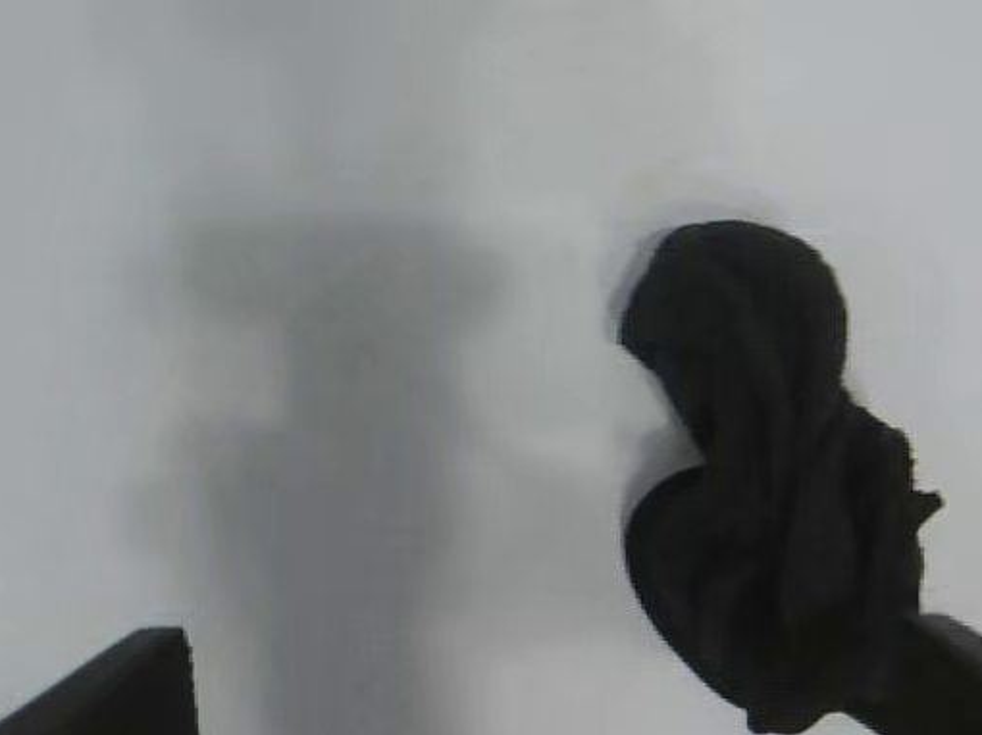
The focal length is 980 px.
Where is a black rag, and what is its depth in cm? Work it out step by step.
Pixel: (776, 562)
Opposite edges: (777, 232), (786, 732)
Span in the image = sqrt((786 - 777)^2 + (732 - 232)^2) = 500 px
Real span ≈ 11.7 cm
Depth = focal length * real span / span in the image = 980 * 11.7 / 500 = 22.9 cm
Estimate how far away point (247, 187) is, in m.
0.303
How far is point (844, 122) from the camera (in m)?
0.251
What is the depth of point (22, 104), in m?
0.330
